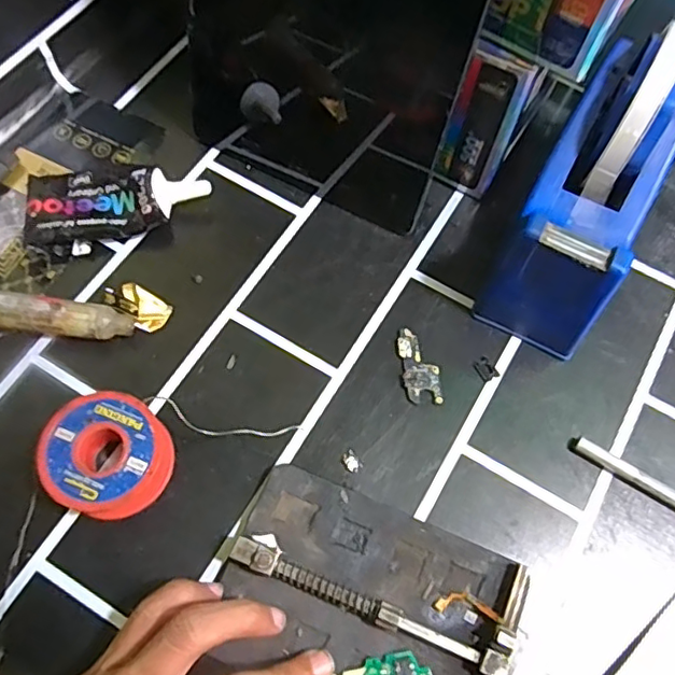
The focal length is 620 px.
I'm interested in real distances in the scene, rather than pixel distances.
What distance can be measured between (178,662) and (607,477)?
0.711 ft

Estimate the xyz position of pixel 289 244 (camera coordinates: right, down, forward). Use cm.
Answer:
(-2.8, -5.3, 35.8)

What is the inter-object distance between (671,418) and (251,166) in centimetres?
27.5

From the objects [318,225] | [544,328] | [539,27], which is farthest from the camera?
[318,225]

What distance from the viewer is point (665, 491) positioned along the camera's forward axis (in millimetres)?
299

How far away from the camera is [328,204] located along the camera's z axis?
0.371 meters

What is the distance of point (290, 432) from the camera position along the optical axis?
0.311m

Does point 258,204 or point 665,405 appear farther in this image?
point 258,204

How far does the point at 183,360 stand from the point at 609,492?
227 mm

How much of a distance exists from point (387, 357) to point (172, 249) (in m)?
0.137

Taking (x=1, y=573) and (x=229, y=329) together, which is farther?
(x=229, y=329)

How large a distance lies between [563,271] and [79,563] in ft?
0.854

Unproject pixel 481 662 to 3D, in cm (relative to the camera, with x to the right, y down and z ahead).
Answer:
(6.0, 13.6, 25.7)

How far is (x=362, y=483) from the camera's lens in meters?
0.303

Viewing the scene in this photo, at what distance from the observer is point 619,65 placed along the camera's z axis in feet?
1.064

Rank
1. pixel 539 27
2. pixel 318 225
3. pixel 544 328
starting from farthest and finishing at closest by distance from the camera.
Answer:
pixel 318 225 > pixel 544 328 > pixel 539 27

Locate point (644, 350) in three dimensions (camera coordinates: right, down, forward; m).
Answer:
(0.169, 0.007, 0.339)

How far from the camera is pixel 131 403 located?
0.287 meters

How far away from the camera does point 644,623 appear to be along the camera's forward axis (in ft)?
0.915

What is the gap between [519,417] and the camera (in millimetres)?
320

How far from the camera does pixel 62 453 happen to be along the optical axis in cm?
27.7

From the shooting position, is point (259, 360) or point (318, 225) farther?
point (318, 225)

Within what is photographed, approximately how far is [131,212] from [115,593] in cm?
19.8
